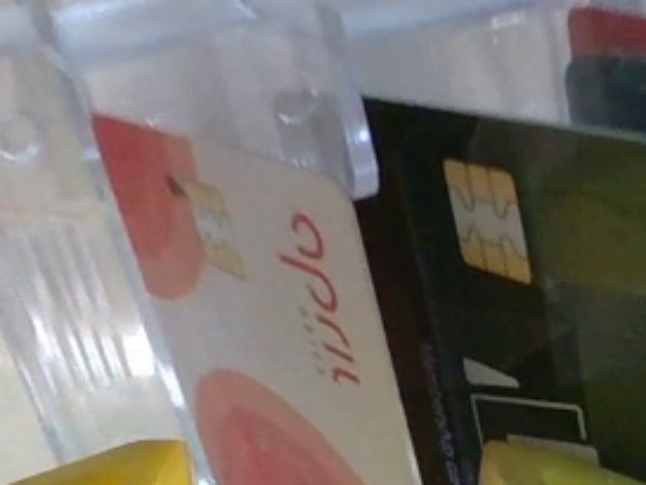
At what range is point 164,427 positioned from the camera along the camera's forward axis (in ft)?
0.553

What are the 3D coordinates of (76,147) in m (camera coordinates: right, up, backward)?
(-0.038, 0.015, -0.145)

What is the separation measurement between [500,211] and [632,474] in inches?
1.02

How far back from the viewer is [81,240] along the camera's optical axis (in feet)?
0.498

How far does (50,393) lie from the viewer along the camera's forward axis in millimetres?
163

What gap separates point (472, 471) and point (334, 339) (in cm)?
2.0

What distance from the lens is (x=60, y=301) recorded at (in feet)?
0.512

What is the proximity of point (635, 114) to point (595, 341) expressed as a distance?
2.1 cm

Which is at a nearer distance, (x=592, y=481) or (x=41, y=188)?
(x=592, y=481)

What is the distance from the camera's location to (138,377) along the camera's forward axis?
164 millimetres

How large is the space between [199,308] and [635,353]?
54 millimetres

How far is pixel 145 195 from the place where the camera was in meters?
0.111

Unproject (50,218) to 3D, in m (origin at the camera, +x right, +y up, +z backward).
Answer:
(-0.044, 0.004, -0.150)

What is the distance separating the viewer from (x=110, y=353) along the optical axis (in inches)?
6.34

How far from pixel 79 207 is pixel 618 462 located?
9.6cm

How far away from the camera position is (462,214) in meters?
0.084

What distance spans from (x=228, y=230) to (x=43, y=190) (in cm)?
6.0

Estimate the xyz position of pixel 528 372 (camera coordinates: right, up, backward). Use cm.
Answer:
(1.9, -1.2, -8.7)

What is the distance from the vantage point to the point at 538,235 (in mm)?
79

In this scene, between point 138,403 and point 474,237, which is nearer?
point 474,237
